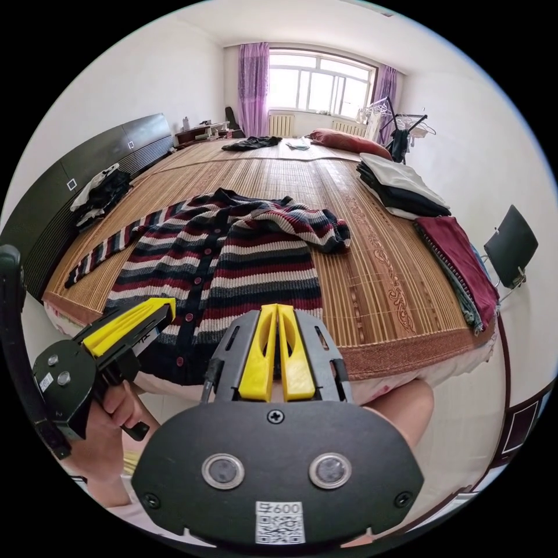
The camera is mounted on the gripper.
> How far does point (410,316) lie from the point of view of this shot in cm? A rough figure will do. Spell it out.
twenty-nine centimetres
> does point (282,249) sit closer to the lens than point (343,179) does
yes
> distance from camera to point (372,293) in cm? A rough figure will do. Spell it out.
thirty-four centimetres
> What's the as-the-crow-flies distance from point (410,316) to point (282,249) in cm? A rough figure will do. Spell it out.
thirty-four centimetres
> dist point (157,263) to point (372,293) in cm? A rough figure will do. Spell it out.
fifty-six centimetres
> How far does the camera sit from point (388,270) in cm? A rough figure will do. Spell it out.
thirty-six centimetres
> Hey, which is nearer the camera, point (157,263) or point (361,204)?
point (157,263)
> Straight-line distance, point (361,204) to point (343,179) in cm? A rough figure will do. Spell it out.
twenty-four centimetres
